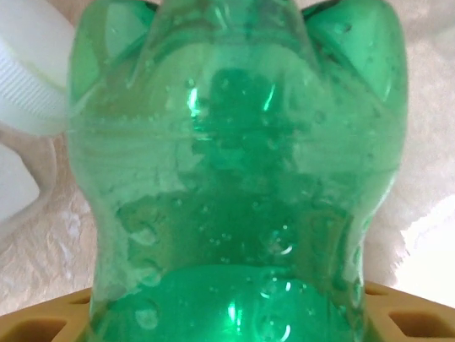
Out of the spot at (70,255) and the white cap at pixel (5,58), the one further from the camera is the spot at (70,255).
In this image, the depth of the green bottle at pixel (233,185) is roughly 2 in.
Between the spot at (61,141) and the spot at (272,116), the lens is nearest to the spot at (272,116).
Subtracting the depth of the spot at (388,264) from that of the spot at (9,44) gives -1 in.
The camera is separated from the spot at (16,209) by 5 in.
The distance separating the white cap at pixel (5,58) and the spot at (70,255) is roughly 3 in.
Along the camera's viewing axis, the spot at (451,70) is 3 in out.
